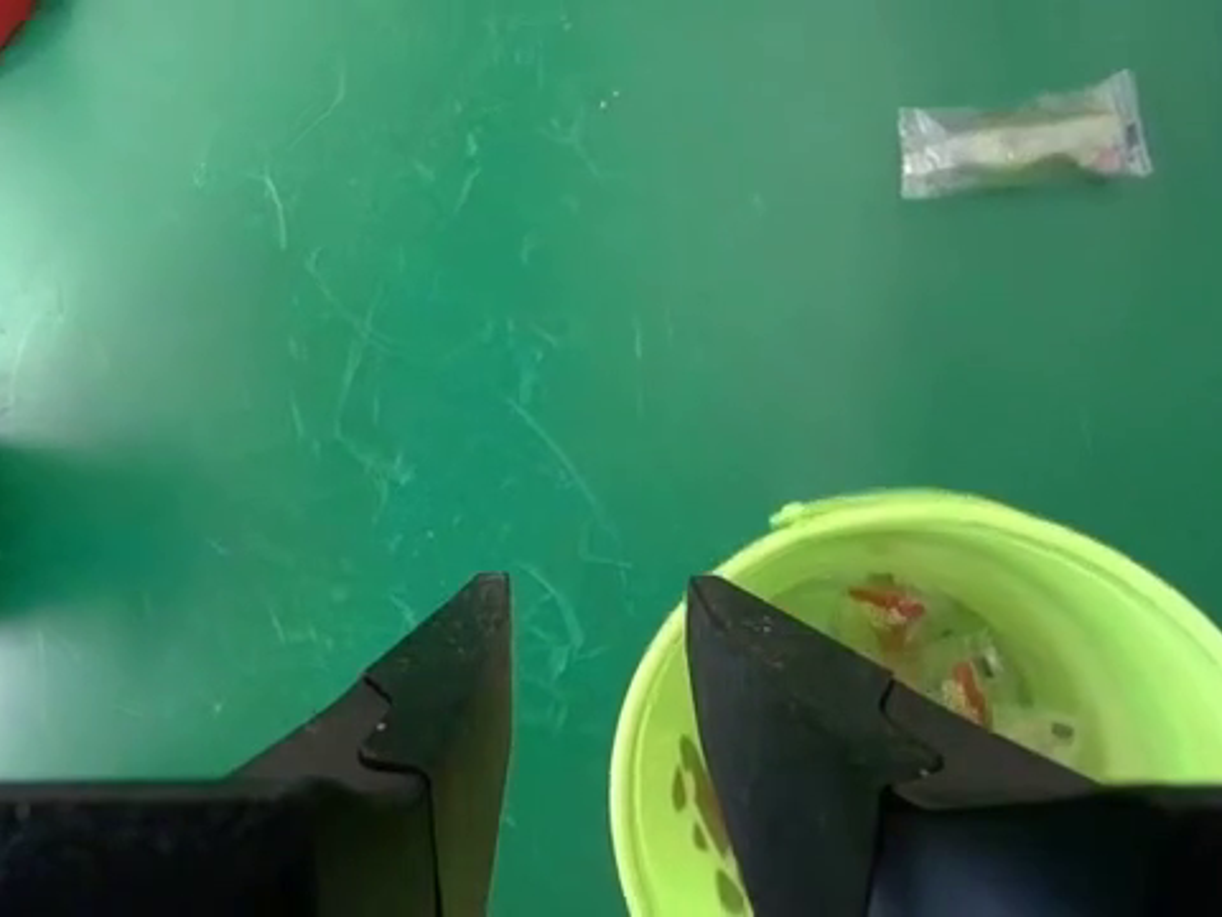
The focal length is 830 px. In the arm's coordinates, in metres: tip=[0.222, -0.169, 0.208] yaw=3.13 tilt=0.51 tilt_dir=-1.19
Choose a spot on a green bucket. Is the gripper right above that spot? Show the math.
Green bucket: pixel (1121, 653)
Where the gripper would land: (673, 582)
Error right in the picture ≈ 0.114 m
Error up in the picture ≈ -0.016 m
Picture right, in the arm's axes = (cos(yaw), sin(yaw)) = (cos(3.13), sin(3.13)) = (-1.000, 0.012)
Picture up, in the arm's axes = (-sin(yaw), cos(yaw)) = (-0.012, -1.000)
Move = error right × picture right + error up × picture up = 0.114 × (-1.000, 0.012) + (-0.016) × (-0.012, -1.000) = (-0.114, 0.017) m
Goal = tip + move = (0.222, -0.169) + (-0.114, 0.017) = (0.108, -0.152) m
Distance to move = √((-0.114)² + 0.017²) = 0.115 m
Lined up (within 0.02 m)? 0.115 ≥ 0.02, so no
